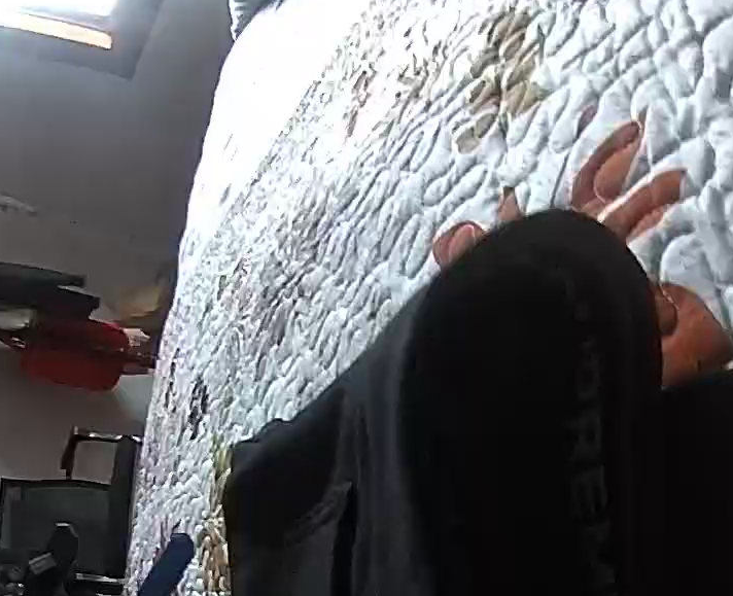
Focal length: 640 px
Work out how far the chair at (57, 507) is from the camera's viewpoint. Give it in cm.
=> 226.7 cm
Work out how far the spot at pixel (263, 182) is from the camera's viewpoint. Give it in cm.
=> 84.6 cm
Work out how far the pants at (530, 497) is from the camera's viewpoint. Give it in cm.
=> 9.7 cm
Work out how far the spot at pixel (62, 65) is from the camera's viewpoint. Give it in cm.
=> 229.8 cm
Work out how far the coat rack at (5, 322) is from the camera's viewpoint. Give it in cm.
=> 221.7 cm
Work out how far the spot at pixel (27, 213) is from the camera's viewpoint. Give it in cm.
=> 279.0 cm
